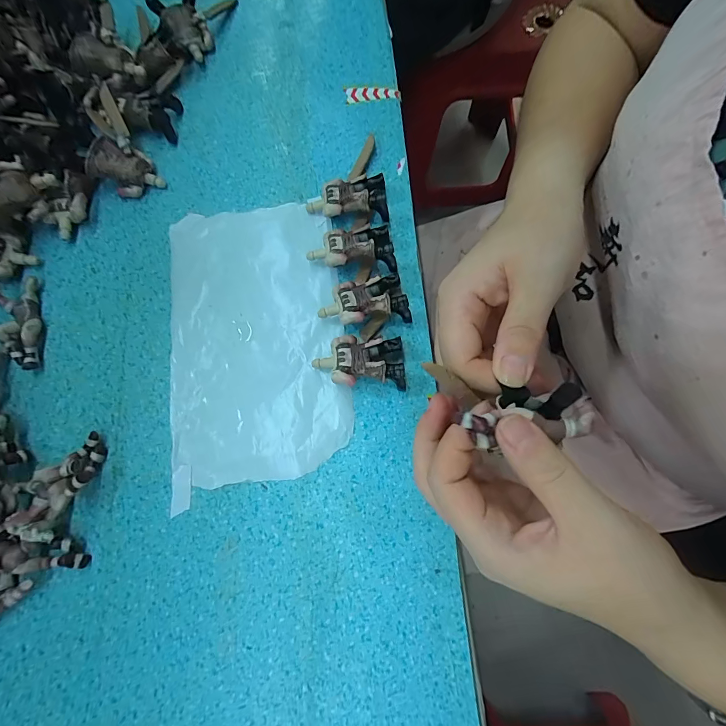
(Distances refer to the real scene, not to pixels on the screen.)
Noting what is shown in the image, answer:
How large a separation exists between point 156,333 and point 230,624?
190 millimetres

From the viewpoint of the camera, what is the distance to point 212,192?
11.11 inches

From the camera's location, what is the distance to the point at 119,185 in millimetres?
269

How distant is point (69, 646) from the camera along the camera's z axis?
8.28 inches

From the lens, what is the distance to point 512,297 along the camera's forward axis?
0.18 metres

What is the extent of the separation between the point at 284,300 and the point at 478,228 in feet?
0.84

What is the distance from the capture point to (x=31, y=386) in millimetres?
244

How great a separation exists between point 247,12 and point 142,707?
1.675 ft

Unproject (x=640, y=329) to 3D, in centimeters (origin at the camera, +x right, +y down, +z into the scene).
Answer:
(15.1, -1.8, 20.0)

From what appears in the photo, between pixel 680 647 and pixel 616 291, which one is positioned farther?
pixel 616 291

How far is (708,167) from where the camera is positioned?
0.16 metres

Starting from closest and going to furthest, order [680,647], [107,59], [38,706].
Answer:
[680,647] → [38,706] → [107,59]

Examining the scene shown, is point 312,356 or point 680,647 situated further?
point 312,356

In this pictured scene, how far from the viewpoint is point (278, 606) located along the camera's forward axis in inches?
8.61

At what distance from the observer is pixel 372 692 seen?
0.21 m

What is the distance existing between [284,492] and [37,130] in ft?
1.01

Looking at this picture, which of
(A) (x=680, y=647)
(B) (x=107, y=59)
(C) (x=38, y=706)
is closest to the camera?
(A) (x=680, y=647)

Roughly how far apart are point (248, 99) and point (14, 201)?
0.18 m

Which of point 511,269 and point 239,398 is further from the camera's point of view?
point 239,398

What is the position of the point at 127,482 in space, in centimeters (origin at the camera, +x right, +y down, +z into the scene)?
(-14.9, 7.6, 23.2)

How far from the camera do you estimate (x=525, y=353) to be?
17.2 centimetres

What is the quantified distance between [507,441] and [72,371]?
274 mm

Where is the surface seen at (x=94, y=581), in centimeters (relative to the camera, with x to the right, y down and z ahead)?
(-15.9, 13.0, 21.8)
